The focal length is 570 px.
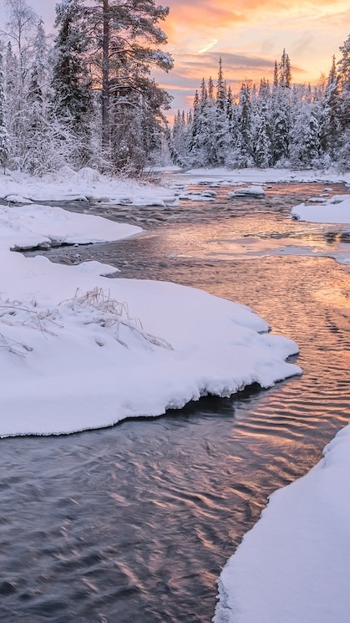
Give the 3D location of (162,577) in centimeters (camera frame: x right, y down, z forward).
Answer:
(-7, 147, 341)

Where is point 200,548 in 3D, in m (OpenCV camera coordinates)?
(0.15, 1.42, 3.66)

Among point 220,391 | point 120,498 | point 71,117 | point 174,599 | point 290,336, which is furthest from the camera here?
point 71,117

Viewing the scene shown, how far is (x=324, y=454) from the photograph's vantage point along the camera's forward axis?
4593 millimetres

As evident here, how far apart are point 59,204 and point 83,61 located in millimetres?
10582

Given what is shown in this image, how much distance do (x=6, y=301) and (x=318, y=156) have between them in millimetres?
66484

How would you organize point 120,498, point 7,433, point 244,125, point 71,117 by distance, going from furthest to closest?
point 244,125
point 71,117
point 7,433
point 120,498

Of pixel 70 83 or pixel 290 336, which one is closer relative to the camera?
pixel 290 336

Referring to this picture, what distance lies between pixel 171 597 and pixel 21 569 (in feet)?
2.87

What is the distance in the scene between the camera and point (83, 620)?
122 inches

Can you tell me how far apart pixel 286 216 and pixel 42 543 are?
20.6 metres

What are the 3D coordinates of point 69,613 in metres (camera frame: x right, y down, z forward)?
(-0.53, 1.52, 3.14)

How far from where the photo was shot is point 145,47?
29.1 metres

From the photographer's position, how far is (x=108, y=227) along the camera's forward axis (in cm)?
1736

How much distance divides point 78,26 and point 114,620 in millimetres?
30735

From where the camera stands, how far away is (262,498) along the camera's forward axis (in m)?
4.17

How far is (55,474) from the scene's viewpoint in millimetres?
4511

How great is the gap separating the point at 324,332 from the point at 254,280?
3.17 meters

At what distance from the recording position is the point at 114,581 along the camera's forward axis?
133 inches

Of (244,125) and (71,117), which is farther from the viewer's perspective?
(244,125)

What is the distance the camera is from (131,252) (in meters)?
14.0

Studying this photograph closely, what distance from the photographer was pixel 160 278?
35.8 ft

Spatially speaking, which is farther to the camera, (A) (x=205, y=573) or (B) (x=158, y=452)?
(B) (x=158, y=452)
